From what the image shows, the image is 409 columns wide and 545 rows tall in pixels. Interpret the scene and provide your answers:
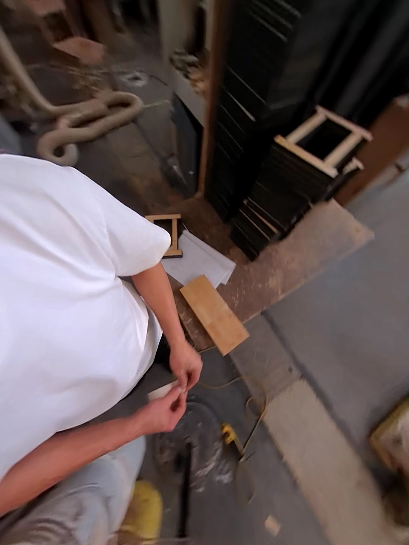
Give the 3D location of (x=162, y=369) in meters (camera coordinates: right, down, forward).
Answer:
(-0.286, 0.668, 1.199)

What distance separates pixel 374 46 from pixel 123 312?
42.41 inches

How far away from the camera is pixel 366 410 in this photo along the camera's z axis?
1.380 meters

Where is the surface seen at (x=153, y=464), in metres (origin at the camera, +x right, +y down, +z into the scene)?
(-0.328, 1.246, 1.126)

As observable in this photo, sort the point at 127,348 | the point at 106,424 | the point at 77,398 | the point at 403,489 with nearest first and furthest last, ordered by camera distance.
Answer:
the point at 77,398, the point at 127,348, the point at 106,424, the point at 403,489

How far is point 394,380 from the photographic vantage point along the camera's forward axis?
1.489m

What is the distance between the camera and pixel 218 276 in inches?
32.96

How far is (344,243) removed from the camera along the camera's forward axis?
0.922 meters

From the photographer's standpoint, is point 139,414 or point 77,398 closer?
point 77,398

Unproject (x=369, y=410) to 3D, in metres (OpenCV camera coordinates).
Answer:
(1.315, 1.102, 1.388)

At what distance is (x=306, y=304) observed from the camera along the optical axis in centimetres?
188.6

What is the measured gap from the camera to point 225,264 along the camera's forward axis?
845 millimetres

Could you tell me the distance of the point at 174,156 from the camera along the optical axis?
2.412m

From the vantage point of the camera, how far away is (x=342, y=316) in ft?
5.825

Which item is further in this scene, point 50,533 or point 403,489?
point 403,489

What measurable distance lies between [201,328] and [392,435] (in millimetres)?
1757

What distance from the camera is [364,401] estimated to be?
1.409 metres

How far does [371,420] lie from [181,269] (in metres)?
1.895

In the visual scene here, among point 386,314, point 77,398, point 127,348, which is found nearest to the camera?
point 77,398

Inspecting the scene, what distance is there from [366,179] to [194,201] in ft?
5.311

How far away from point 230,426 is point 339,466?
0.793 m

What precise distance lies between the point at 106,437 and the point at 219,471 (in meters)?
1.264

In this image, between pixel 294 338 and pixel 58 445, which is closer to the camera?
pixel 58 445
